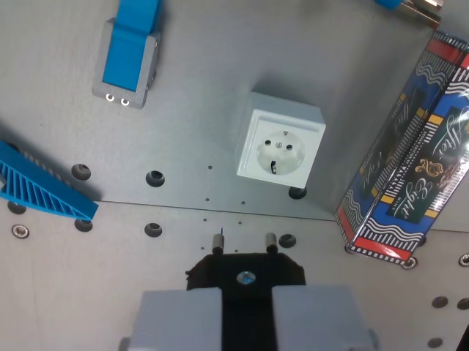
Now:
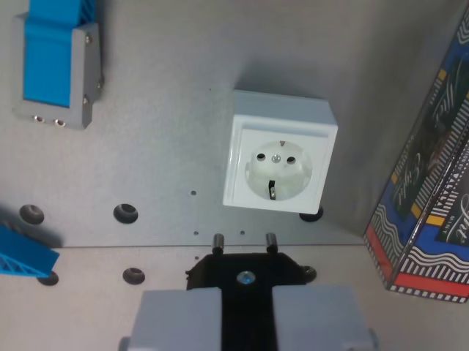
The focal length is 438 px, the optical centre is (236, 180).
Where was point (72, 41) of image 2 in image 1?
[145, 44]
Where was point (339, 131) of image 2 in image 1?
[326, 129]
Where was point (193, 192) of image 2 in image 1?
[210, 167]
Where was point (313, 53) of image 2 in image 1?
[312, 71]
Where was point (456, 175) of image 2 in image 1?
[404, 168]
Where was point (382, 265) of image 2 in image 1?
[347, 232]
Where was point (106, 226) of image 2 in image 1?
[138, 187]
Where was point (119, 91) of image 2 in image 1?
[165, 83]
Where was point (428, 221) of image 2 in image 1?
[382, 199]
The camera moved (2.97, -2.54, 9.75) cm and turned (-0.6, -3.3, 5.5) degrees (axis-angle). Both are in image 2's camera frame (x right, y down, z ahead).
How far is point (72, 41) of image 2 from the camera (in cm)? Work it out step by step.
In image 1: (145, 44)
Lens distortion: small
Without the rotation = (145, 44) rotated by (0.6, 3.3, -5.5) degrees = (158, 49)
Shift in x = 158 - 72 = 86 px
Pixels from centre = 158 - 236 = -78 px
Depth = (focal length · move right - pixels from centre · move ahead) / shift = (438 · 2.97 - (-78) · 9.75) / 86 = (1300.86 - (-760.5)) / 86 = 2061.36 / 86 = 24.0 cm
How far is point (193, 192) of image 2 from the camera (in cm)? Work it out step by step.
In image 1: (210, 167)
Lens distortion: small
Without the rotation = (210, 167) rotated by (0.6, 3.3, -5.5) degrees = (234, 164)
Shift in x = 234 - 193 = 41 px
Pixels from centre = 234 - 236 = -2 px
Depth = (focal length · move right - pixels from centre · move ahead) / shift = (438 · 2.97 - (-2) · 9.75) / 41 = (1300.86 - (-19.5)) / 41 = 1320.36 / 41 = 32.2 cm
